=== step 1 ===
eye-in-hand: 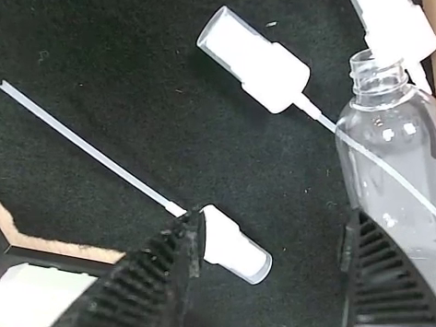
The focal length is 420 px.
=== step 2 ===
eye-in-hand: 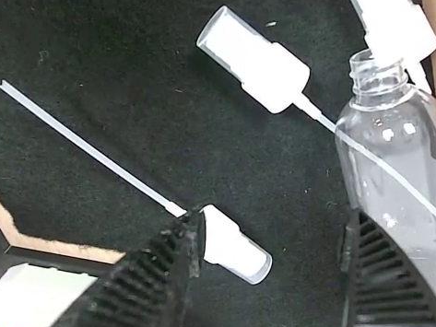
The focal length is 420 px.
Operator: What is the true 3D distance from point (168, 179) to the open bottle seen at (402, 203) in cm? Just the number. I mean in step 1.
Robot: 10.3
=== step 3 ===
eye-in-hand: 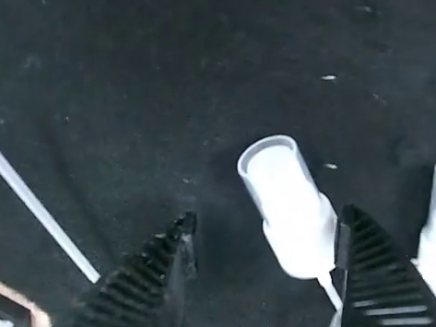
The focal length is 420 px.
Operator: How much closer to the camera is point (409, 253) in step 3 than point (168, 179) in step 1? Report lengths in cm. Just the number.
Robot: 5.1
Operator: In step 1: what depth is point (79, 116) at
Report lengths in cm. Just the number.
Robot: 18.9
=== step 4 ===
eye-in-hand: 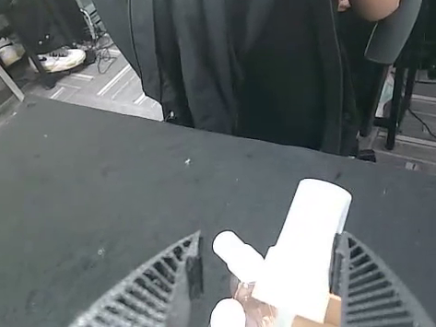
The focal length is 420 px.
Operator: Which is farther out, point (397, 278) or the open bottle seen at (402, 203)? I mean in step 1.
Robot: open bottle seen at (402, 203)
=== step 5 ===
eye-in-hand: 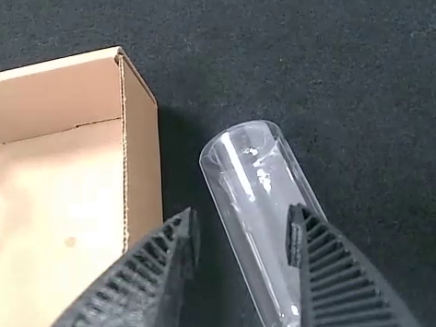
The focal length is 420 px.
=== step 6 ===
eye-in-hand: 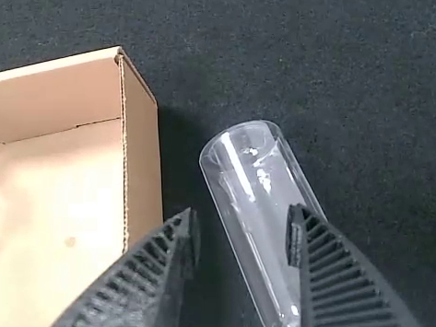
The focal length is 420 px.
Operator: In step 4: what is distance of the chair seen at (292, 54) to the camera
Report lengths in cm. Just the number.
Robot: 57.7
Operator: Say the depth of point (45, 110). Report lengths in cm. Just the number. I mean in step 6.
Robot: 23.6
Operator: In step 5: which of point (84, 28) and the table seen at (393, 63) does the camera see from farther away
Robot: point (84, 28)
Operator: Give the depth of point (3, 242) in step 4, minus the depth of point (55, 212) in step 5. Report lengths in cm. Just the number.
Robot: 26.6
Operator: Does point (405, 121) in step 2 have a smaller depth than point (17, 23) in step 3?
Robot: No.
